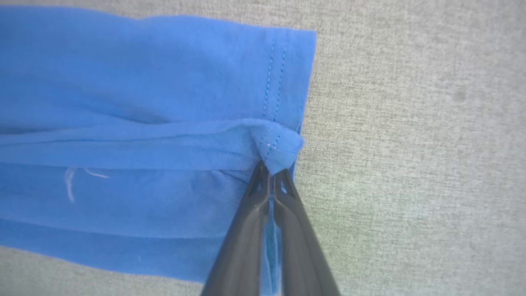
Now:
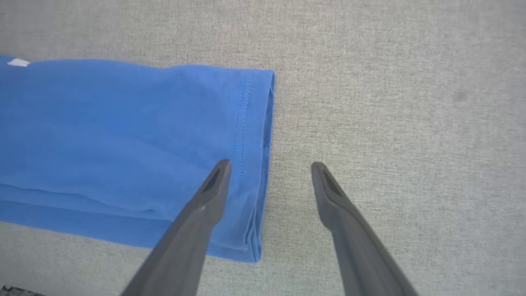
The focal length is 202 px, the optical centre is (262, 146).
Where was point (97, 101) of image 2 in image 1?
[44, 67]
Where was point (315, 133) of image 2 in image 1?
[360, 125]
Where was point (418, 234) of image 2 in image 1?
[469, 253]
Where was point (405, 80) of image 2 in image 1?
[477, 61]
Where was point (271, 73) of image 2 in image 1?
[314, 36]
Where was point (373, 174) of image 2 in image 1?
[428, 182]
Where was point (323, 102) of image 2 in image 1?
[373, 84]
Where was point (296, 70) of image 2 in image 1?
[340, 34]
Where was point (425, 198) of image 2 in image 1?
[482, 212]
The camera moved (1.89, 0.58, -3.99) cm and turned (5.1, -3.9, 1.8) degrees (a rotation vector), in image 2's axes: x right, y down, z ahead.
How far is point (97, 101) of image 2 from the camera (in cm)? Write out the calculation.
Match in image 1: (44, 67)
Lens distortion: too large to triangulate
Estimated depth ≈ 13.9 cm
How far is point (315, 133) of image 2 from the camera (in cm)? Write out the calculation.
Match in image 1: (360, 125)
Lens distortion: small
Without the rotation = (360, 125) rotated by (-5.1, 3.9, -1.8) degrees = (376, 139)
Parallax in x = 376 - 315 = 61 px
Pixels from centre = 376 - 262 = 114 px
Depth = (focal length * move right - pixels from centre * move ahead) / parallax = (202 * 1.89 - 114 * (-3.99)) / 61 = (381.78 - (-454.86)) / 61 = 836.64 / 61 = 13.7 cm
